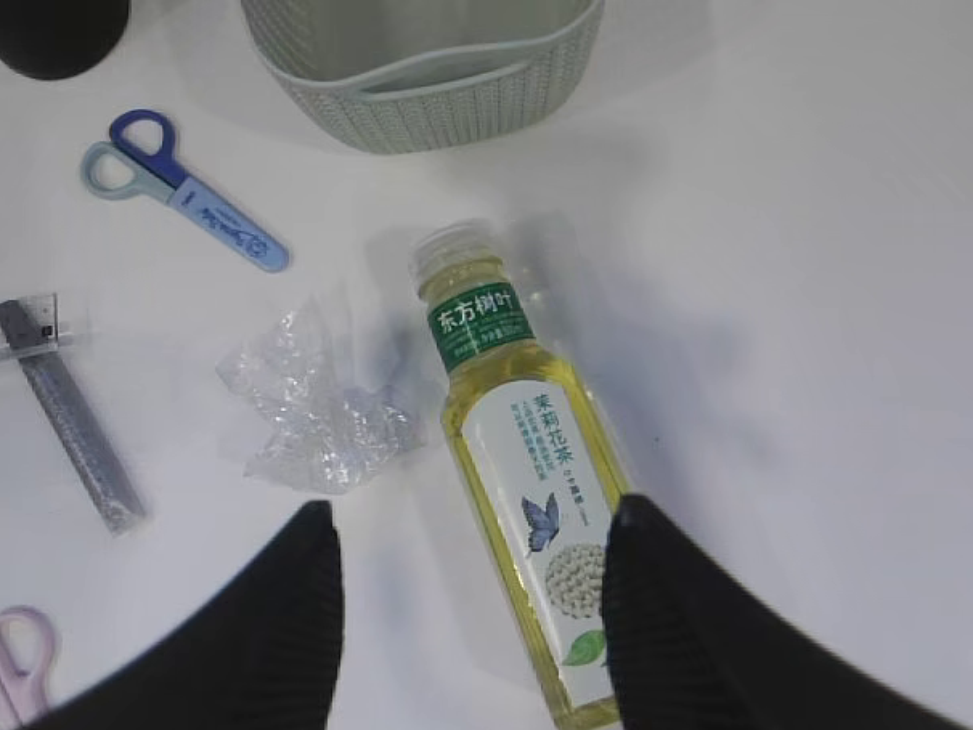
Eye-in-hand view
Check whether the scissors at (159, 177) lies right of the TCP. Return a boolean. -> false
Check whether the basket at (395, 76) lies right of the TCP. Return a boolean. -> false
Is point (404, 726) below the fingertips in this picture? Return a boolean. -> true
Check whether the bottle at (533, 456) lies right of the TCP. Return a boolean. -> true
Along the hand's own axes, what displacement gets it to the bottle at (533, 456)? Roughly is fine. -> 1in right, then 3in down, then 6in forward
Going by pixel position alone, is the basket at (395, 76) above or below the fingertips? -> above
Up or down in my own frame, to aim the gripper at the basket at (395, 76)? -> up
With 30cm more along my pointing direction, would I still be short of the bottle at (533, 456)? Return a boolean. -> false
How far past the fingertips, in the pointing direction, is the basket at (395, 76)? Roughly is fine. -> approximately 9in
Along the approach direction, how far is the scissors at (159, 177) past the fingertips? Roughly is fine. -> approximately 12in
